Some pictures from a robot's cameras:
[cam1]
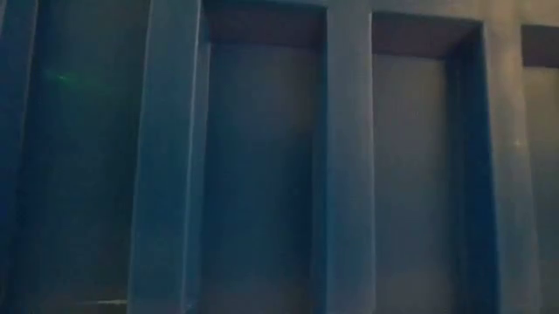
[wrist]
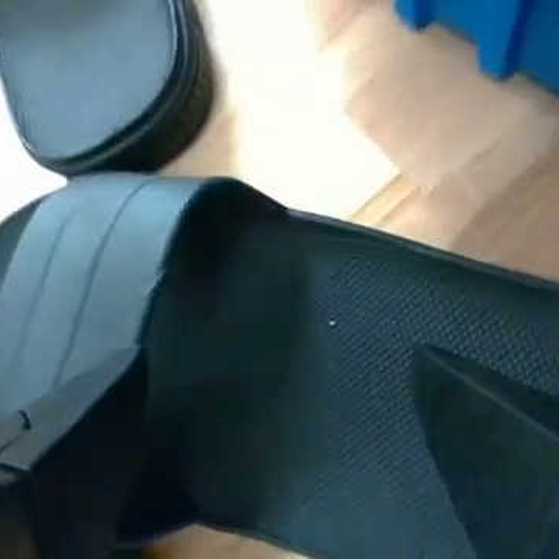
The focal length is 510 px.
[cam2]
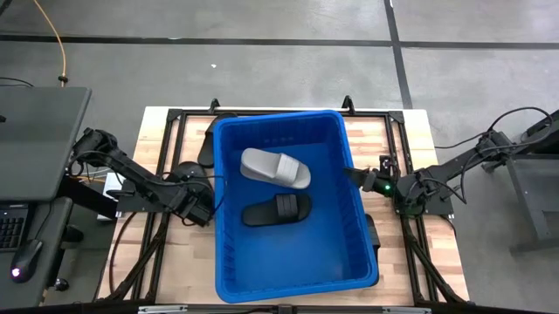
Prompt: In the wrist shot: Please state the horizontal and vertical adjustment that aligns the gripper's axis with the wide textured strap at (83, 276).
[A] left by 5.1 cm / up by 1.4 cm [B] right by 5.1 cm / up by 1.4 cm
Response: A

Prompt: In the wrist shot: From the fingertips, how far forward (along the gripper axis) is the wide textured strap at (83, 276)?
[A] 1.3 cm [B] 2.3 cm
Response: B

